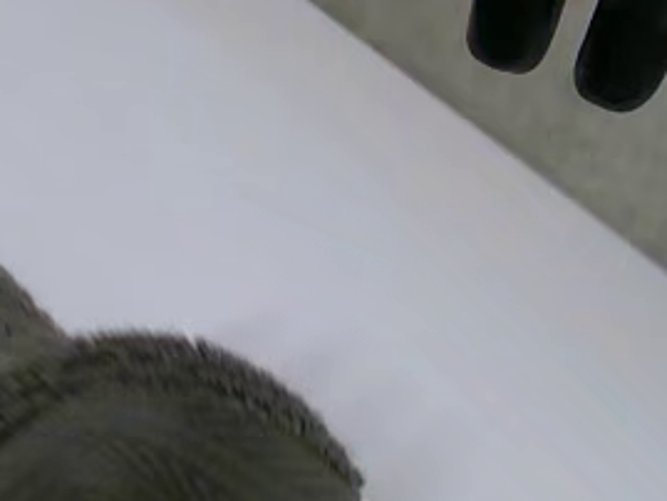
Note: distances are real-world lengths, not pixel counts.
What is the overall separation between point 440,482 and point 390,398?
0.138 feet

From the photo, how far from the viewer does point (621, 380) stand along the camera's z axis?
0.52 m

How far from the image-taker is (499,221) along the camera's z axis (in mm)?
586

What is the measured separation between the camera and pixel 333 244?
481 mm

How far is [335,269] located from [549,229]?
0.20 metres

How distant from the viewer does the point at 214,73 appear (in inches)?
20.99

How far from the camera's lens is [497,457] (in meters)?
0.43

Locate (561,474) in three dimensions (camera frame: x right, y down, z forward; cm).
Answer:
(10.1, 10.1, 44.5)

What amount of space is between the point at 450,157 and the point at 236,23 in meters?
0.15

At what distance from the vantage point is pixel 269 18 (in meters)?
0.63

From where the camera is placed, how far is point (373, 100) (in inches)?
24.53

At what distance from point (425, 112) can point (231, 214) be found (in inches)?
8.93

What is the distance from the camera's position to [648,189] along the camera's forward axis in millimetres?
648

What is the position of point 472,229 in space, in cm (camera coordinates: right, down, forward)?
(7.6, -1.1, 55.9)

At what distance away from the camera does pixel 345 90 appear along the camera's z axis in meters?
0.61

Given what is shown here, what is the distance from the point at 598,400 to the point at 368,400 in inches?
5.59

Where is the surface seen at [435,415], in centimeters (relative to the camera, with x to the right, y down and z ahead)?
(4.4, 7.2, 43.2)
